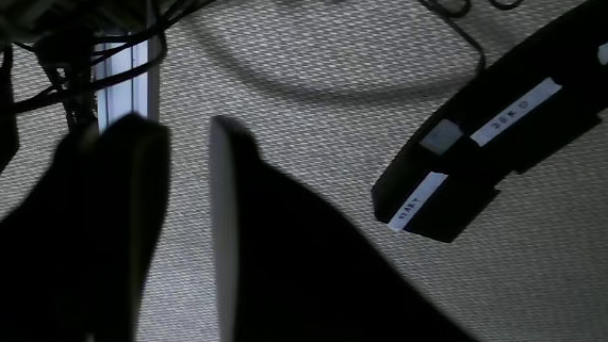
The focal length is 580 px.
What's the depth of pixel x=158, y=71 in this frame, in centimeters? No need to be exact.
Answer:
78
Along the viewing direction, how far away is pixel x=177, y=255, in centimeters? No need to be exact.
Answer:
88
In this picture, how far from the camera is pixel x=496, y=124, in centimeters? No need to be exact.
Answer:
77
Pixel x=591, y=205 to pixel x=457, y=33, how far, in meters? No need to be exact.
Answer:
0.30
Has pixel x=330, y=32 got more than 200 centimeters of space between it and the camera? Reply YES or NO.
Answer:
NO.
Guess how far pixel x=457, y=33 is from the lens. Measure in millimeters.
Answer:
775
